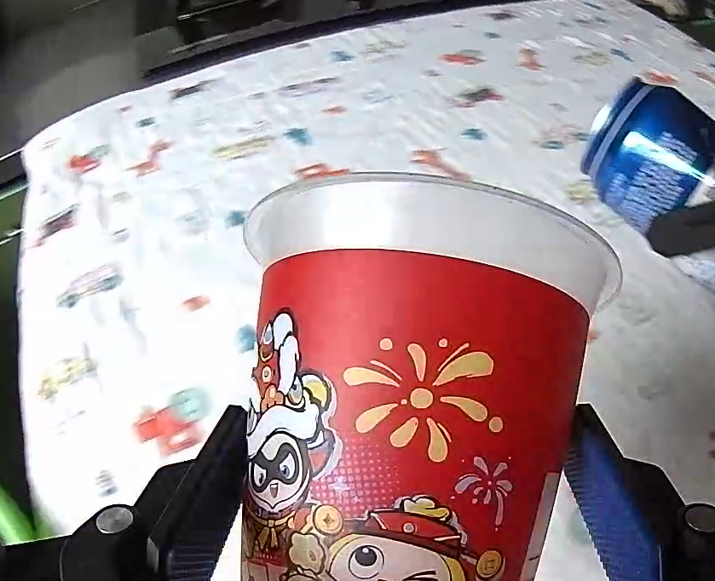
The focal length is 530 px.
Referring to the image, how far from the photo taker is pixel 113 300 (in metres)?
0.321

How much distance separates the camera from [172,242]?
13.75 inches

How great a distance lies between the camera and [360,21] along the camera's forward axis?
58.1 centimetres

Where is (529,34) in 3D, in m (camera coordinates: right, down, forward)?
(0.191, -0.293, 0.526)

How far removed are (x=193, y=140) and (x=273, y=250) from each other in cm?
37.0

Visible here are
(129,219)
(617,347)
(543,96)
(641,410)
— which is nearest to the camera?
(641,410)

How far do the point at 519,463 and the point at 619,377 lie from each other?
8.29 inches

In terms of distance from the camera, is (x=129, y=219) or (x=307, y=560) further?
(x=129, y=219)

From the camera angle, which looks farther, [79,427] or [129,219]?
[129,219]

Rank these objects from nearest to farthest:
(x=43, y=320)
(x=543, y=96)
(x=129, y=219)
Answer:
(x=43, y=320), (x=129, y=219), (x=543, y=96)

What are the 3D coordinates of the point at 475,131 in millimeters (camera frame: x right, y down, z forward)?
(94, -129, 403)

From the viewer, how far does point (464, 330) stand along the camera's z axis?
0.274 ft

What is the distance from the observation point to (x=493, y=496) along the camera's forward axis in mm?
81

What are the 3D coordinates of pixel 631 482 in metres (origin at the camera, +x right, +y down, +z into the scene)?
(0.048, 0.035, 0.081)

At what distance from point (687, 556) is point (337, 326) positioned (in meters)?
0.069

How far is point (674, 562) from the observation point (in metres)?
0.064

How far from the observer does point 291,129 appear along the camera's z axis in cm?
42.5

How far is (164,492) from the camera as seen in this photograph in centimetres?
8.6

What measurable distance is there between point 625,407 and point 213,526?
233 mm

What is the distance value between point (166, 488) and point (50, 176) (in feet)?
1.414

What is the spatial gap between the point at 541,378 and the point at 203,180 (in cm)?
35.4

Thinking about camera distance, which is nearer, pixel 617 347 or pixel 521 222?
pixel 521 222

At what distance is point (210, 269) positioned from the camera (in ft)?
1.084
